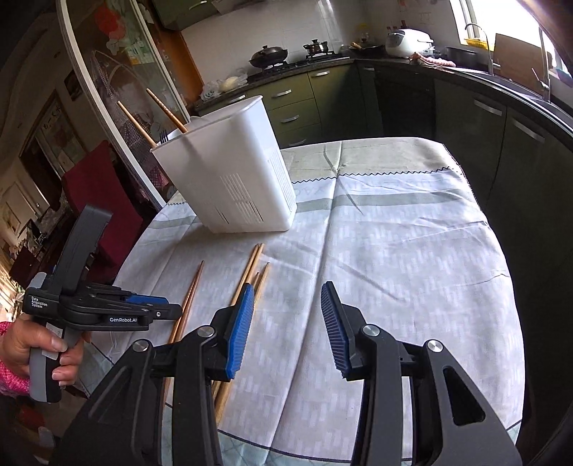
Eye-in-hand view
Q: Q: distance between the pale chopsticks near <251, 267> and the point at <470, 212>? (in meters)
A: 0.28 meters
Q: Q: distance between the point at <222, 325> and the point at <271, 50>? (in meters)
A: 1.88 meters
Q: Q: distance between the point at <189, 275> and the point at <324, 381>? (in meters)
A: 0.22 meters
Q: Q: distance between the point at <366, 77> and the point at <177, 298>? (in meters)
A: 1.67 meters
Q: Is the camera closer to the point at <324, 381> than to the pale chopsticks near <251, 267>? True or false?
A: True
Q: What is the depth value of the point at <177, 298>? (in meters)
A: 0.26 meters
